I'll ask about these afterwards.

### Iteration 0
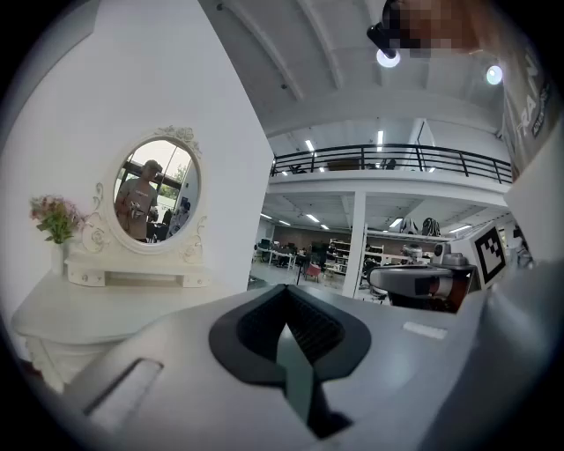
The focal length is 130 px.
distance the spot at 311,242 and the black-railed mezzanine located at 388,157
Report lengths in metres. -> 3.89 metres

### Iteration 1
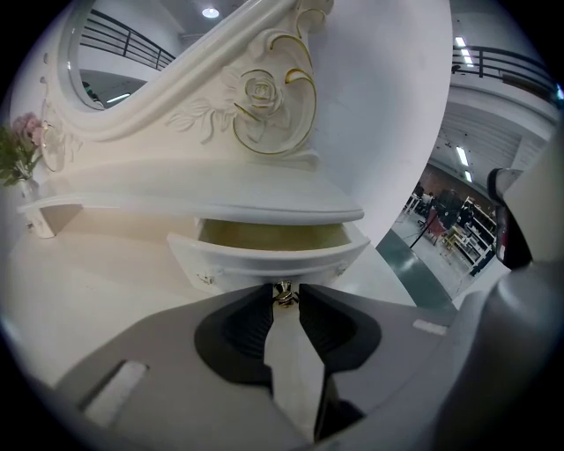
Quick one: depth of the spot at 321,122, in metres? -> 0.22 metres
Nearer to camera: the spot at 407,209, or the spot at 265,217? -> the spot at 265,217
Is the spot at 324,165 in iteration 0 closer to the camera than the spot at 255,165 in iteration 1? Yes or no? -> no
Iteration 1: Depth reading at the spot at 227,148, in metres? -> 0.17 metres
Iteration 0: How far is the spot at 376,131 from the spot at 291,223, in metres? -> 4.65 metres
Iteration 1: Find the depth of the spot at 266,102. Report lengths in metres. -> 0.13 metres
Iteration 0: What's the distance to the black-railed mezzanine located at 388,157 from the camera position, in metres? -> 2.52 metres
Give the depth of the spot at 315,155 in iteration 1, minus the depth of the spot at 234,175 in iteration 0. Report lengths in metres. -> -0.77 metres
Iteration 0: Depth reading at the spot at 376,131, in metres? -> 3.59 metres
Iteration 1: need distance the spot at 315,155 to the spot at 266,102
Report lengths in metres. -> 0.11 metres
